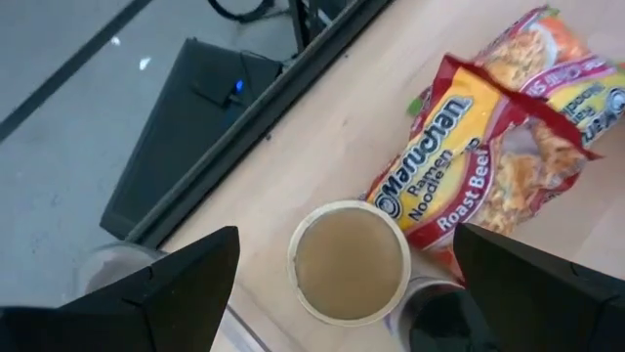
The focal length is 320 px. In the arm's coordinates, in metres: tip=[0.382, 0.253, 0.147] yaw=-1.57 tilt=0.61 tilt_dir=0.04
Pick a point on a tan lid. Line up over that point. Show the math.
Tan lid: at (352, 263)
Spot straight below the gripper: (339, 242)
Gap right in the picture: about 0.005 m
Gap up in the picture: about -0.010 m
Picture right, in the arm's axes = (cos(yaw), sin(yaw)) = (cos(-1.57), sin(-1.57)) = (0.001, -1.000)
Picture up, in the arm's axes = (-sin(yaw), cos(yaw)) = (1.000, 0.001)
Move = gap right * picture right + gap up * picture up = 0.005 * (0.001, -1.000) + (-0.010) * (1.000, 0.001) = (-0.010, -0.005) m
Target = tip + move = (0.382, 0.253) + (-0.010, -0.005) = (0.372, 0.248) m
Length of the move = sqrt((-0.010)^2 + (-0.005)^2) = 0.011 m
Already lined up (within 0.02 m)? 0.011 < 0.02, so yes
